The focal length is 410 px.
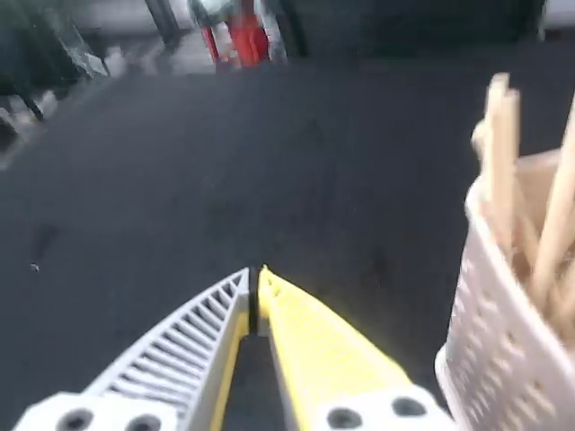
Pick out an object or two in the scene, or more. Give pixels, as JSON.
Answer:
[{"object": "basket", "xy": [503, 360]}]

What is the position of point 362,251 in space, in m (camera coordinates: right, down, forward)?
(0.064, 0.031, 0.306)

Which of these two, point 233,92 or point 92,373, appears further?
point 233,92

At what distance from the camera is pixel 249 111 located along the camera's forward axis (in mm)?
445

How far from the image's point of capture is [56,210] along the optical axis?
419 mm

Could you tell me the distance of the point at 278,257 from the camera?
0.320m

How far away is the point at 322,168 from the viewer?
1.209ft

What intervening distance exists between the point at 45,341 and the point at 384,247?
27.5cm

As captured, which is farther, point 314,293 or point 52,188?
point 52,188

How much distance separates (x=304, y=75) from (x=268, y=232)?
8.42 inches

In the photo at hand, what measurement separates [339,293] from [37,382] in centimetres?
23.3

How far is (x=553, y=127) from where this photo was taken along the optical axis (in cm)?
33.5

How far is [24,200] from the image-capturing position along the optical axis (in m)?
0.441

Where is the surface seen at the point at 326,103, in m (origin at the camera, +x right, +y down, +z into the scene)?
(0.051, -0.111, 0.423)

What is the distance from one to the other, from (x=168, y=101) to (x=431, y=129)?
0.304 meters

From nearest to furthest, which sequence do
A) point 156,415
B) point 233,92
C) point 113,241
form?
point 156,415, point 113,241, point 233,92

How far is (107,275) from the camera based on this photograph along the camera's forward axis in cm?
35.2

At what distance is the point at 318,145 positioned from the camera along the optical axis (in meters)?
0.388
